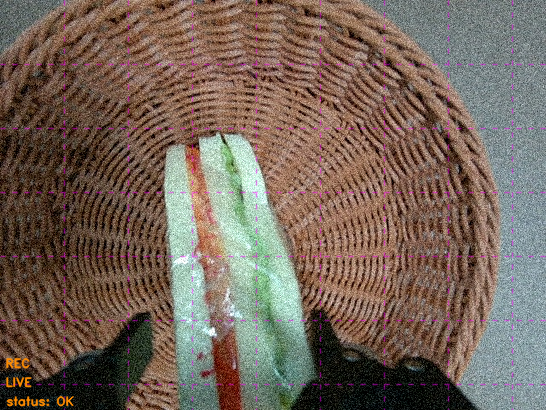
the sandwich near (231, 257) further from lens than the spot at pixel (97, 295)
No.

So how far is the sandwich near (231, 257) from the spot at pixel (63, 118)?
Approx. 129 mm.

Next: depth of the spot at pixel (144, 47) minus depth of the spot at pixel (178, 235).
Approx. 28 mm.

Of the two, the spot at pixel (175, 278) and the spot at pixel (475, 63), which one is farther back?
The spot at pixel (475, 63).

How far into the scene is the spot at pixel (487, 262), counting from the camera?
Approx. 173 mm.

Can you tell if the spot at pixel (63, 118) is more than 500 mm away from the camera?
No.

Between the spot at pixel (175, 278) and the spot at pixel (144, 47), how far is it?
Approx. 123 mm.

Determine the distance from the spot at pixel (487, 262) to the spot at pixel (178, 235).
Approx. 157 mm.

